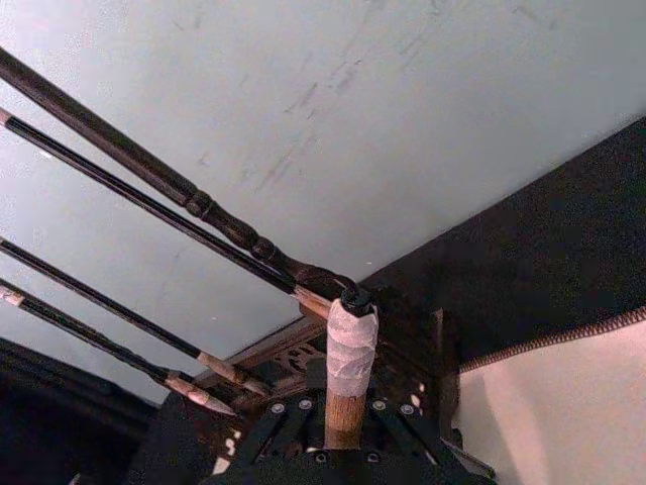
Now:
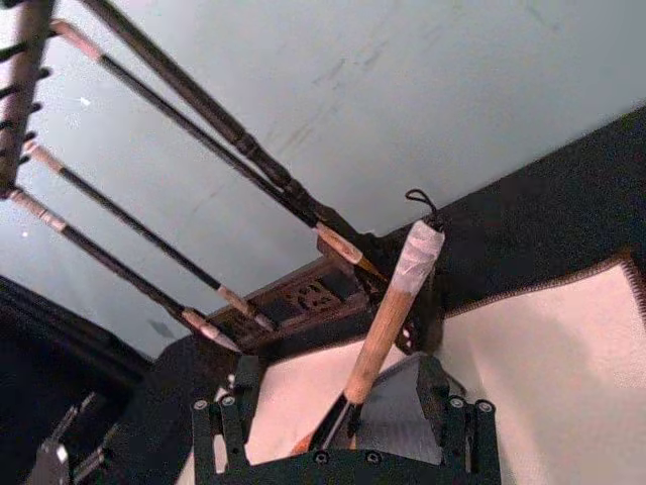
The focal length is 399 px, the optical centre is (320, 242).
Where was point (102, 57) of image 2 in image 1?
[9, 120]
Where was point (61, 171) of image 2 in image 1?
[3, 245]
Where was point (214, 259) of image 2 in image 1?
[205, 303]
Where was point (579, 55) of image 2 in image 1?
[584, 53]
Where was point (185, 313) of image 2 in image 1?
[168, 380]
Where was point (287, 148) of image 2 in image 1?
[265, 185]
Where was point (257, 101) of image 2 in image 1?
[227, 137]
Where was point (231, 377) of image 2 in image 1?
[229, 442]
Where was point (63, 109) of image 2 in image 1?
[24, 164]
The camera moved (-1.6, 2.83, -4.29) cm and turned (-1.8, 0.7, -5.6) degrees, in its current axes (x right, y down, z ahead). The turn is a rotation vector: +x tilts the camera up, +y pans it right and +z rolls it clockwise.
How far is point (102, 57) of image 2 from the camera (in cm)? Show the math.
In image 1: (9, 120)
Lens distortion: small
With the camera's turn undone = (9, 120) rotated by (1.8, -0.7, 5.6) degrees = (12, 74)
Parallax in x = 12 − 102 = -90 px
Pixels from centre = 12 − 320 = -308 px
Depth = (focal length × move right − pixels from centre × move ahead) / parallax = (399 × (-1.6) − (-308) × (-4.29)) / (-90) = (-638.4 − 1321.32) / (-90) = -1959.72 / (-90) = 21.8 cm
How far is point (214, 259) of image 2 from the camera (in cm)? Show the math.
In image 1: (205, 303)
Lens distortion: small
With the camera's turn undone = (205, 303) rotated by (1.8, -0.7, 5.6) degrees = (195, 279)
Parallax in y = 279 − 259 = 20 px
Pixels from centre = 279 − 242 = 37 px
Depth = (focal length × move down − pixels from centre × move ahead) / parallax = (399 × 2.83 − 37 × (-4.29)) / 20 = (1129.17 − (-158.73)) / 20 = 1287.9 / 20 = 64.4 cm
